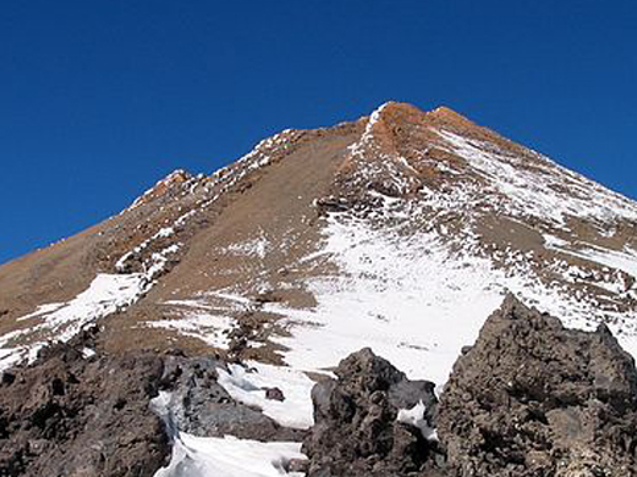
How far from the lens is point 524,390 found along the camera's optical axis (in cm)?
1050

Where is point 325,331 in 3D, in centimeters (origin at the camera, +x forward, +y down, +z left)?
(3262, 321, -23)

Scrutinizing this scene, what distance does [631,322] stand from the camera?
121ft

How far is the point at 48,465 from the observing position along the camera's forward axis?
876 cm

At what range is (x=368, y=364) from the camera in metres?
11.4

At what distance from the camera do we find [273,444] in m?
11.4

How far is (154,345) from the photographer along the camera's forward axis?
2751cm

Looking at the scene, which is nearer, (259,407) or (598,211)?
(259,407)

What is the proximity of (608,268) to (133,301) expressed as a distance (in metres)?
21.4

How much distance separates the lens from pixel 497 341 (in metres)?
10.9

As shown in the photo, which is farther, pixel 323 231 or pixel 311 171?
pixel 311 171

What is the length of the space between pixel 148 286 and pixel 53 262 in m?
13.5

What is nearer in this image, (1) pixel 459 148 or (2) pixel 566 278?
(2) pixel 566 278

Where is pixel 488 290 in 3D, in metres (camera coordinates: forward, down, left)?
(40.58, 2.25, -7.34)

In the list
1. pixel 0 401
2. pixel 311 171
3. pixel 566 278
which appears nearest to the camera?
pixel 0 401

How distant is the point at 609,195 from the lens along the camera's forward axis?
65879 mm

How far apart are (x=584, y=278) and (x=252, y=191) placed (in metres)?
24.7

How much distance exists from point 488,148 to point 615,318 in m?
34.8

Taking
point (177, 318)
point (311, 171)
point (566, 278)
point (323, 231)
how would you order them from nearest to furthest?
point (177, 318)
point (566, 278)
point (323, 231)
point (311, 171)

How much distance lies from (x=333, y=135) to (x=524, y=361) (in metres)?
63.5

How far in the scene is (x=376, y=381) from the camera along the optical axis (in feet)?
36.7

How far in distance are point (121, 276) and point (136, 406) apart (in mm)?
40379

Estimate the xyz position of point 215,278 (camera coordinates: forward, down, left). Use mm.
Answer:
(42482, 1806, 4554)
